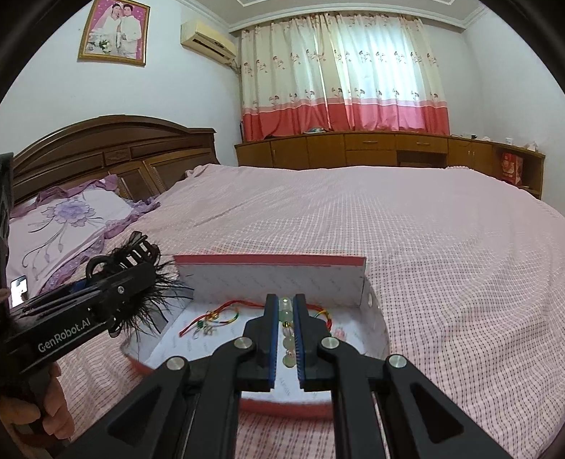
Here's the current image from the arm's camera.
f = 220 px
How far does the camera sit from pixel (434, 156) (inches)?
71.1
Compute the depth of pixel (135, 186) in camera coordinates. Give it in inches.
36.8
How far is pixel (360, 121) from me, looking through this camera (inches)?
84.2
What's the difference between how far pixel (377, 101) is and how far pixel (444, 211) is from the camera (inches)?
59.8
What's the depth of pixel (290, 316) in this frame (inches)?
4.4
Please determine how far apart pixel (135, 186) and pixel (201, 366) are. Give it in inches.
45.8
